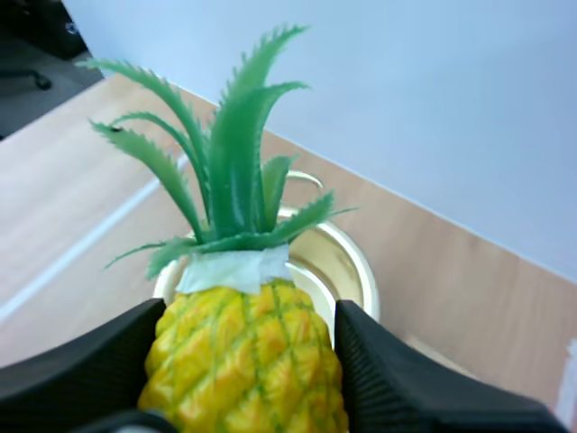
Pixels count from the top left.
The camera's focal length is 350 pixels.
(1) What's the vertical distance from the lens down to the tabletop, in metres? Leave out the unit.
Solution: 0.317
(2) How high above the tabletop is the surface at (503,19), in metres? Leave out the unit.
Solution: 0.203
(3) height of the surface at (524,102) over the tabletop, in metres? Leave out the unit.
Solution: 0.155
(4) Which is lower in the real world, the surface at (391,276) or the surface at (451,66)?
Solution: surface at (391,276)
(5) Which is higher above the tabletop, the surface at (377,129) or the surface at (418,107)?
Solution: surface at (418,107)
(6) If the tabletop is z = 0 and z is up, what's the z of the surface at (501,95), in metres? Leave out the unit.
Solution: 0.153
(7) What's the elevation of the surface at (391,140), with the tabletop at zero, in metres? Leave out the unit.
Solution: 0.069
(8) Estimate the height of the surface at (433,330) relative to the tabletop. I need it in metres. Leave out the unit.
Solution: 0.000
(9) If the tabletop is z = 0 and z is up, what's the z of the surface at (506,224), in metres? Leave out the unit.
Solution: 0.033
